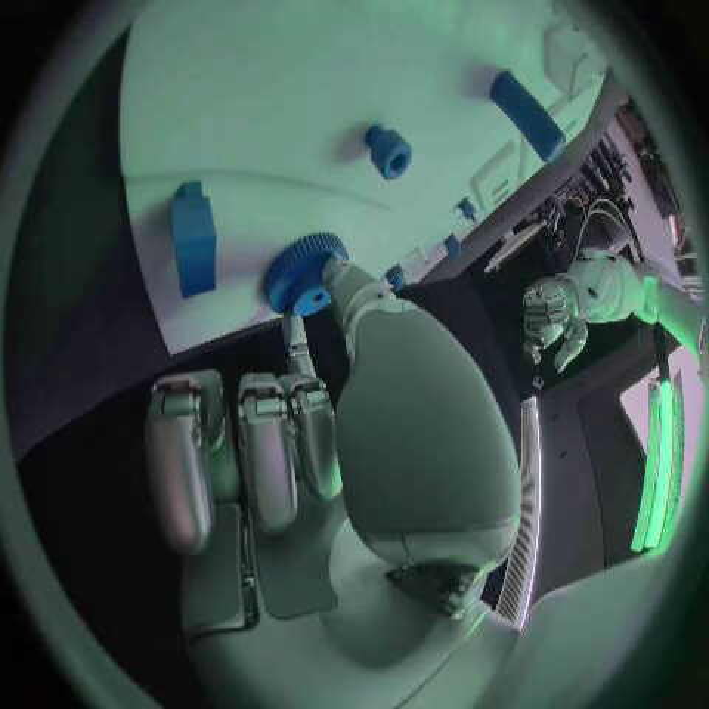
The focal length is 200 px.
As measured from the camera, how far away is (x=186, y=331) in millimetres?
103

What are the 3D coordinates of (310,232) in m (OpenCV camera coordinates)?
(-0.022, -0.057, 0.106)

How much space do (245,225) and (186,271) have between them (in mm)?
37

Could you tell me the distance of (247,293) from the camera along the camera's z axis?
0.382 ft

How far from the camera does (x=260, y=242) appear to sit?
8.9cm

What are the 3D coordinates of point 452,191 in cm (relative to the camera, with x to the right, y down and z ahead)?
(9.5, -11.9, 14.3)

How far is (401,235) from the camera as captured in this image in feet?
0.558

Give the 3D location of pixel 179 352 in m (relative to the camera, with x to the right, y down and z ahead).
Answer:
(-0.121, -0.001, 0.112)

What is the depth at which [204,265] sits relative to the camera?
5.2 centimetres

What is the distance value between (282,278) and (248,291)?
26mm

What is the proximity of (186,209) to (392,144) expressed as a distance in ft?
0.232

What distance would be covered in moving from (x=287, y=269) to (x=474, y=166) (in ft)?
0.558

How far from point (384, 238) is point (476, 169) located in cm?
10.3

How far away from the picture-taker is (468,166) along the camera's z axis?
0.118 meters

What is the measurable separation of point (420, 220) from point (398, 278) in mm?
70

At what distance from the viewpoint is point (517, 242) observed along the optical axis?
1.057m

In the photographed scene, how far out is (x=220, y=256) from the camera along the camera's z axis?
79 mm

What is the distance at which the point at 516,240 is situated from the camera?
106.3 centimetres
